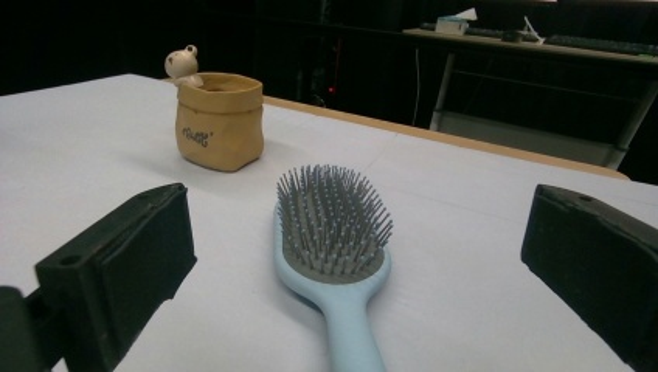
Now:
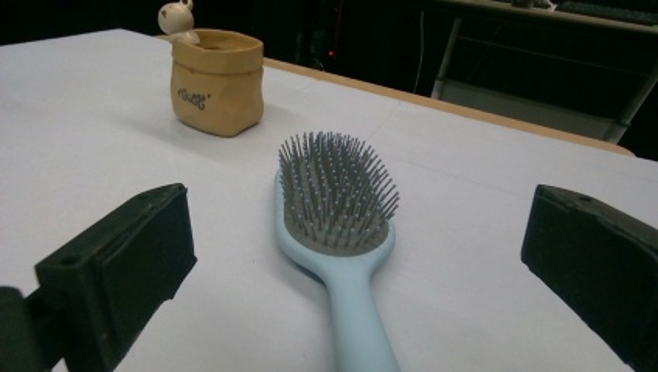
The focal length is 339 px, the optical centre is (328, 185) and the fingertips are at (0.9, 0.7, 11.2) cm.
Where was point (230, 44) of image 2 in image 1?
[232, 85]
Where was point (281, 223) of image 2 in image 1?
[280, 254]
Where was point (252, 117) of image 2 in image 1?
[252, 152]
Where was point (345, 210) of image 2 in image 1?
[340, 238]
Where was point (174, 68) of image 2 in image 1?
[179, 109]
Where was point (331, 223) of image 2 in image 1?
[327, 252]
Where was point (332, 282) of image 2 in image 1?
[329, 309]
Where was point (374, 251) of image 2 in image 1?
[370, 278]
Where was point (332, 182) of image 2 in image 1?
[328, 212]
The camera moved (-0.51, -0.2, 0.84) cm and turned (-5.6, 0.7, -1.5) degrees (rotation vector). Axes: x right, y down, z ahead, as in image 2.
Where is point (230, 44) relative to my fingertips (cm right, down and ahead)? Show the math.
Match in image 1: (232, 85)
Lens distortion: small
Corrected for the turn = (232, 85) rotated by (5.6, -0.7, 1.5) degrees = (227, 45)
Parallax in x = 227 − 230 = -3 px, too small to triangulate
Depth ≈ 31.8 cm
Right of the camera ≈ -9.3 cm
Down from the camera ≈ -13.4 cm
From the fingertips = (right, down, depth) − fingertips = (-9.3, -13.4, 31.8) − (0.9, 0.7, 11.2) = (-10.2, -14.1, 20.6) cm
If I closed now, would that point be between the fingertips? no
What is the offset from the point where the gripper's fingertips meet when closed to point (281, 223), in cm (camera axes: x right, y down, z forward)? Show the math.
Match in image 1: (280, 254)
Lens distortion: small
Corrected for the turn = (280, 254) rotated by (5.6, -0.7, 1.5) degrees = (275, 219)
Parallax in x = 275 − 281 = -6 px, too small to triangulate
Depth ≈ 19.0 cm
Right of the camera = (x − centre x) × depth ÷ focal length = (281 − 328) × 19.0 ÷ 339 = -2.6 cm
Down from the camera = (y − centre y) × depth ÷ focal length = (223 − 185) × 19.0 ÷ 339 = 2.1 cm
From the fingertips = (right, down, depth) − fingertips = (-2.6, 2.1, 19.0) − (0.9, 0.7, 11.2) = (-3.5, 1.4, 7.8) cm
If I closed now, would that point be between the fingertips? no
